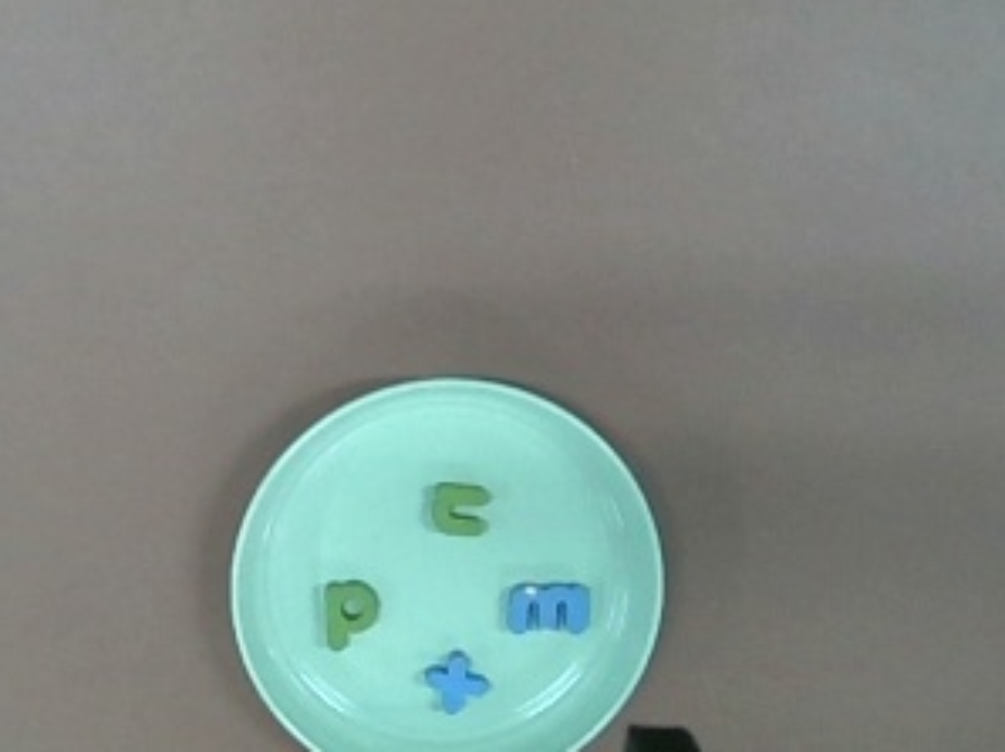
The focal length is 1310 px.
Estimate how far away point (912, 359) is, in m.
0.625
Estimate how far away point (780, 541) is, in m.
0.633
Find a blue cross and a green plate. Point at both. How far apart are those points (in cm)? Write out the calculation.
Blue cross: pixel (456, 682), depth ≈ 62.2 cm
Green plate: pixel (450, 554), depth ≈ 62.2 cm
Difference in the image plane ≈ 6.1 cm
Depth difference = 62.2 - 62.2 = 0.0 cm
Straight-line distance = √(difference in the image plane² + depth difference²) = √(6.1² + 0.0²) = 6.1 cm
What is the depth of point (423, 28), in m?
0.601
